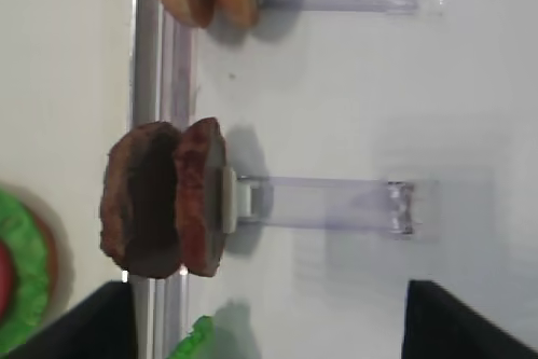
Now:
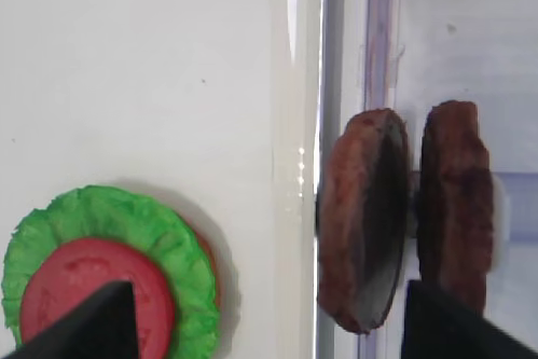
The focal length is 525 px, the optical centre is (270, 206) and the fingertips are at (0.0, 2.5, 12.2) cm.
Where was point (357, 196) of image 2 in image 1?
[123, 171]
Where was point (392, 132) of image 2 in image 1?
[167, 138]
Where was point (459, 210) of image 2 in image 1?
[182, 177]
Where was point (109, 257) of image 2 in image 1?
out of view
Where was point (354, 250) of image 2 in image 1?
[121, 208]
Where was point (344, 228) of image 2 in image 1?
[112, 191]
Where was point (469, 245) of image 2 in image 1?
[187, 200]
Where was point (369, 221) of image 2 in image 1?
[137, 192]
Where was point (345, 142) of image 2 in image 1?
[122, 138]
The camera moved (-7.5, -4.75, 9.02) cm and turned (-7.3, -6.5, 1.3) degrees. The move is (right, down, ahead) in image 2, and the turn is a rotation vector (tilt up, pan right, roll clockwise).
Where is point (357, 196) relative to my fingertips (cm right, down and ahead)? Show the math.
Match in image 1: (123, 171)
Lens distortion: small
Without the rotation = (123, 171) rotated by (7.3, 6.5, -1.3) degrees = (182, 107)
Shift in x = 182 - 357 = -175 px
Pixels from centre = 182 - 270 = -88 px
Depth = (focal length * move right - pixels from centre * move ahead) / shift = (525 * (-7.5) - (-88) * 9.02) / (-175) = (-3937.5 - (-793.76)) / (-175) = -3143.74 / (-175) = 18.0 cm
Right of the camera = (x - centre x) * depth / focal length = (357 - 270) * 18.0 / 525 = 3.0 cm
Down from the camera = (y - centre y) * depth / focal length = (196 - 206) * 18.0 / 525 = -0.3 cm
Offset = (right, down, depth) - fingertips = (3.0, -0.3, 18.0) - (0.0, 2.5, 12.2) = (3.0, -2.8, 5.8) cm
Between the fingers? no
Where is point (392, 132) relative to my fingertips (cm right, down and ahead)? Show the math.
Match in image 1: (167, 138)
Lens distortion: small
Without the rotation = (167, 138) rotated by (7.3, 6.5, -1.3) degrees = (224, 72)
Shift in x = 224 - 392 = -168 px
Pixels from centre = 224 - 270 = -46 px
Depth = (focal length * move right - pixels from centre * move ahead) / shift = (525 * (-7.5) - (-46) * 9.02) / (-168) = (-3937.5 - (-414.92)) / (-168) = -3522.58 / (-168) = 21.0 cm
Right of the camera = (x - centre x) * depth / focal length = (392 - 270) * 21.0 / 525 = 4.9 cm
Down from the camera = (y - centre y) * depth / focal length = (132 - 206) * 21.0 / 525 = -3.0 cm
Offset = (right, down, depth) - fingertips = (4.9, -3.0, 21.0) - (0.0, 2.5, 12.2) = (4.9, -5.5, 8.8) cm
Between the fingers? no
